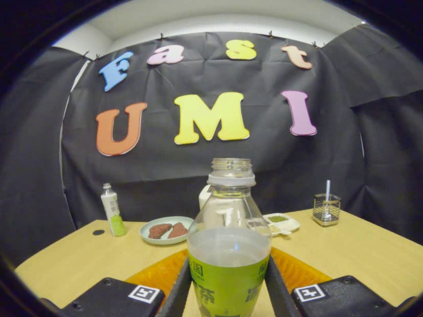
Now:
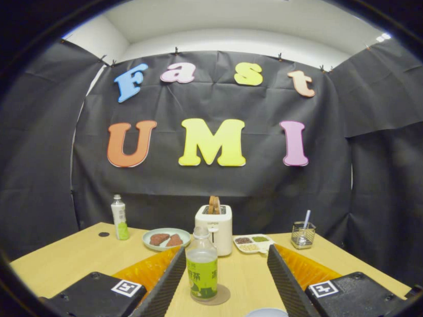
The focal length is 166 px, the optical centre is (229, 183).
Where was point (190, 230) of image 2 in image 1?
[195, 215]
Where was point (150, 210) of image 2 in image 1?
[149, 199]
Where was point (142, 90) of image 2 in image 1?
[129, 75]
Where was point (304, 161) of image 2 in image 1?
[312, 130]
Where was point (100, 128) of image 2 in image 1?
[87, 119]
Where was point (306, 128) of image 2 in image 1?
[309, 97]
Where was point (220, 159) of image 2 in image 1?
[220, 133]
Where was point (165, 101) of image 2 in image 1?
[154, 82]
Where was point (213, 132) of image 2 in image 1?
[209, 107]
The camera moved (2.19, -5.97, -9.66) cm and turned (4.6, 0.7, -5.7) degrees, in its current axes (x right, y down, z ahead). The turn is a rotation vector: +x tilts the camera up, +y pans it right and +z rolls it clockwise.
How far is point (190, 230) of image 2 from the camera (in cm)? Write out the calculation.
Match in image 1: (195, 215)
Lens distortion: too large to triangulate
Depth ≈ 79.1 cm
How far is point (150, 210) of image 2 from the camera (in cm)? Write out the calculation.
Match in image 1: (149, 199)
Lens distortion: too large to triangulate
Depth ≈ 76.8 cm
